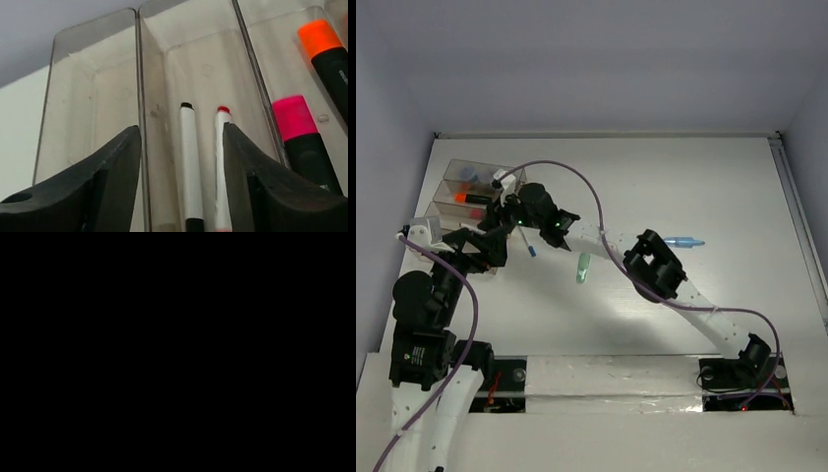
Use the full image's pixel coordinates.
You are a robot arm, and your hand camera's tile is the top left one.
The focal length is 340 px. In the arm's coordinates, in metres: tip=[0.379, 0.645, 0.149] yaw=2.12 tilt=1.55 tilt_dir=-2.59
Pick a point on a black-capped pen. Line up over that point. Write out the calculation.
Black-capped pen: at (190, 172)
Where the gripper would land: (225, 210)
Gap right in the image ≈ -0.022 m
Gap up in the image ≈ 0.027 m
Image right, in the arm's axes = (cos(yaw), sin(yaw)) = (cos(2.12), sin(2.12)) = (-0.522, 0.853)
Image up, in the arm's axes = (-sin(yaw), cos(yaw)) = (-0.853, -0.522)
Move = gap right × image right + gap up × image up = -0.022 × (-0.522, 0.853) + 0.027 × (-0.853, -0.522) = (-0.012, -0.033) m
New position = tip + move = (0.379, 0.645) + (-0.012, -0.033) = (0.367, 0.612) m
Distance to move = √((-0.012)² + (-0.033)²) = 0.035 m
Lined up already (within 0.02 m)? 0.035 ≥ 0.02, so no
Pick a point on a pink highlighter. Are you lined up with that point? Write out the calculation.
Pink highlighter: at (299, 138)
Where the gripper would land: (225, 210)
Gap right in the image ≈ 0.057 m
Gap up in the image ≈ 0.037 m
Image right, in the arm's axes = (cos(yaw), sin(yaw)) = (cos(2.12), sin(2.12)) = (-0.522, 0.853)
Image up, in the arm's axes = (-sin(yaw), cos(yaw)) = (-0.853, -0.522)
Move = gap right × image right + gap up × image up = 0.057 × (-0.522, 0.853) + 0.037 × (-0.853, -0.522) = (-0.061, 0.029) m
New position = tip + move = (0.379, 0.645) + (-0.061, 0.029) = (0.318, 0.674) m
Distance to move = √((-0.061)² + 0.029²) = 0.068 m
Lined up (within 0.02 m)? 0.068 ≥ 0.02, so no
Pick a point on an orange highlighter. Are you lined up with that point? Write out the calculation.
Orange highlighter: at (343, 81)
Where the gripper would land: (225, 210)
Gap right in the image ≈ 0.093 m
Gap up in the image ≈ 0.076 m
Image right, in the arm's axes = (cos(yaw), sin(yaw)) = (cos(2.12), sin(2.12)) = (-0.522, 0.853)
Image up, in the arm's axes = (-sin(yaw), cos(yaw)) = (-0.853, -0.522)
Move = gap right × image right + gap up × image up = 0.093 × (-0.522, 0.853) + 0.076 × (-0.853, -0.522) = (-0.113, 0.040) m
New position = tip + move = (0.379, 0.645) + (-0.113, 0.040) = (0.266, 0.685) m
Distance to move = √((-0.113)² + 0.040²) = 0.120 m
Lined up (within 0.02 m)? 0.120 ≥ 0.02, so no
